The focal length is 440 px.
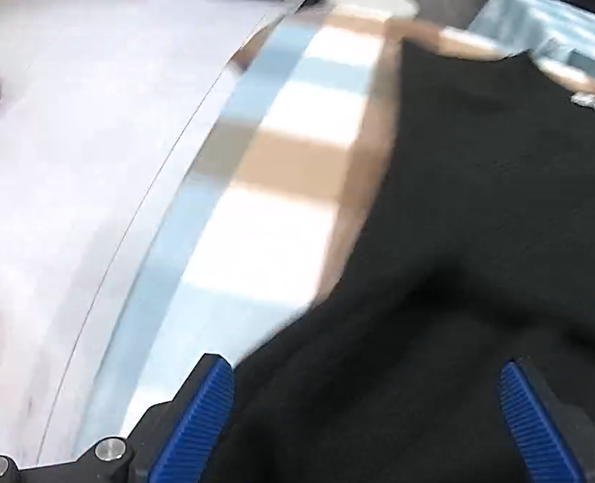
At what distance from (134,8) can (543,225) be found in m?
2.13

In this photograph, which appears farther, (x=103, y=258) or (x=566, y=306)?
(x=103, y=258)

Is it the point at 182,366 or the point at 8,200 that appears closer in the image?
the point at 182,366

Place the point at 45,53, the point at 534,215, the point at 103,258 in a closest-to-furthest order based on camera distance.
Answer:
1. the point at 534,215
2. the point at 103,258
3. the point at 45,53

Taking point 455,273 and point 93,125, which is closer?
point 455,273

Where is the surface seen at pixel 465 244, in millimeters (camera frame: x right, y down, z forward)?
(92, 2, 227)

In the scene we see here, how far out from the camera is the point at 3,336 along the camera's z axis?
73.4 centimetres

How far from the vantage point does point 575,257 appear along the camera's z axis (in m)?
0.23

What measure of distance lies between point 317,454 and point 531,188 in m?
0.23

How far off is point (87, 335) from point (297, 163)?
678 mm

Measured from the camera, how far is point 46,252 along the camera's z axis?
34.77 inches

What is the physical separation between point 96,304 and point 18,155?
622mm

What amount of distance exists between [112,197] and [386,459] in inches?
39.72

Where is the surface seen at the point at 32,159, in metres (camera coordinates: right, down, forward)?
(-0.779, -0.230, 1.077)

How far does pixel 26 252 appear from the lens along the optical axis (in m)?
0.88

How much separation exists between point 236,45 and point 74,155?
80.4cm

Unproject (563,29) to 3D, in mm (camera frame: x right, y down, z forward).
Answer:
(768, -647, 1005)

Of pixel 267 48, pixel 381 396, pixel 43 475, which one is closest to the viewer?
pixel 43 475

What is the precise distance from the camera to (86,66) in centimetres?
142.0

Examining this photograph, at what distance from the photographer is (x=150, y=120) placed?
1.23 m

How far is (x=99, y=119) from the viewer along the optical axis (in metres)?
1.21

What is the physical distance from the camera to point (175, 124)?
1.22 m

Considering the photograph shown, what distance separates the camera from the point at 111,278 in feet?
2.82
